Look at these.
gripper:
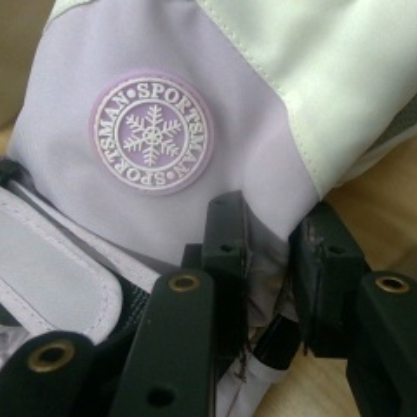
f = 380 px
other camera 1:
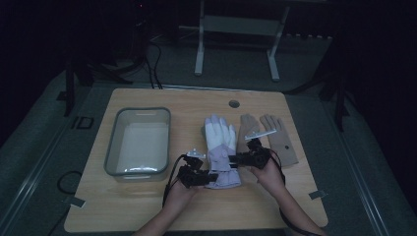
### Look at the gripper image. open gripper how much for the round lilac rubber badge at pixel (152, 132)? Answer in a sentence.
I'd say 2.9 centimetres.

